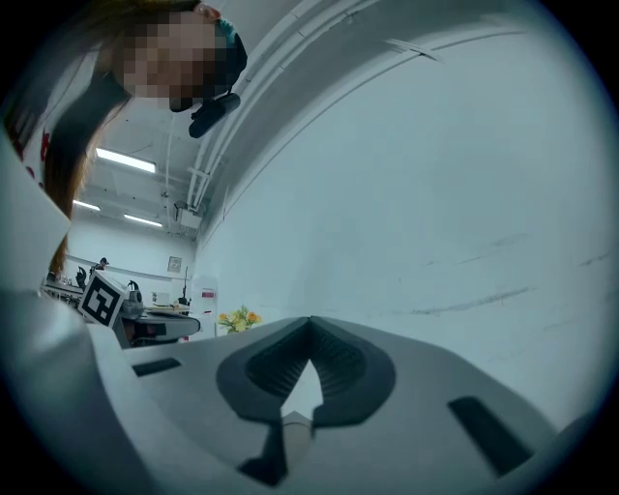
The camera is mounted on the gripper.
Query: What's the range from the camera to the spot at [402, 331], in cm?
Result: 29.2 cm
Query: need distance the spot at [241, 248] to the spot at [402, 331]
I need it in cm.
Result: 108.7 cm
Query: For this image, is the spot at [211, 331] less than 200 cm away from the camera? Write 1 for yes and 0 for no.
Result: 1
